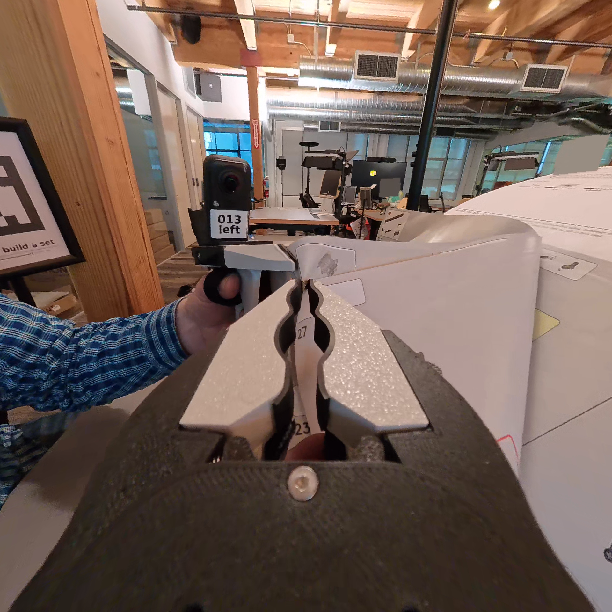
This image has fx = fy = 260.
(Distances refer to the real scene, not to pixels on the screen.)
distance from point (606,504) to point (254,138)?
Answer: Roughly 5687 mm.
What depth would a depth sensor at the camera report for point (338,3)?
Answer: Roughly 3091 mm.
What distance is point (86,222) from the camera at?
Answer: Roughly 705 mm.
Would point (465,426) be more than 100 mm from the camera in this shot?
Answer: No.
What depth does the camera see point (254,138) at?
Answer: Roughly 4713 mm.
Depth of point (124,181) from the viewer?
Answer: Roughly 757 mm.
Okay, point (176,96) versus point (606,504): which one's closer to the camera?
Answer: Point (606,504).
